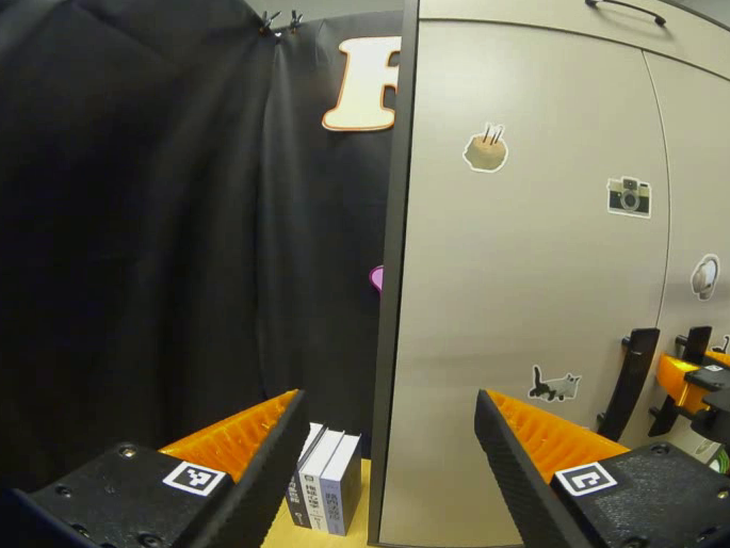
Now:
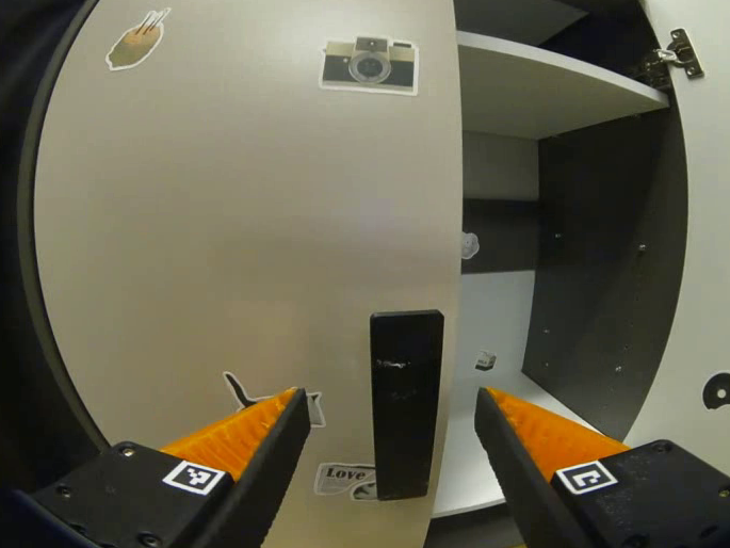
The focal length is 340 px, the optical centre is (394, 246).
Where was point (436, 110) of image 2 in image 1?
[657, 226]
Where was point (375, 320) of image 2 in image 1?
[633, 332]
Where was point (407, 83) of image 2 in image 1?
[646, 211]
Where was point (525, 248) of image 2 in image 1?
hidden
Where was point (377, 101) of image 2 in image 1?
[634, 222]
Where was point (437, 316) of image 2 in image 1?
[657, 331]
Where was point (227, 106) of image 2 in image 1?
[563, 216]
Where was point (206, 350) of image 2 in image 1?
[529, 353]
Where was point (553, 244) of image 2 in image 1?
hidden
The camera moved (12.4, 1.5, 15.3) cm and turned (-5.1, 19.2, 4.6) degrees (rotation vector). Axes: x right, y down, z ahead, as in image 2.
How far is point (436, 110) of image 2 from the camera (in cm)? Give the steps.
In image 1: (657, 226)
Lens distortion: too large to triangulate
Depth by eye ≈ 15.5 cm
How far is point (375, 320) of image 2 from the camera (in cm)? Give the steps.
In image 1: (633, 332)
Lens distortion: too large to triangulate
Depth by eye ≈ 12.8 cm
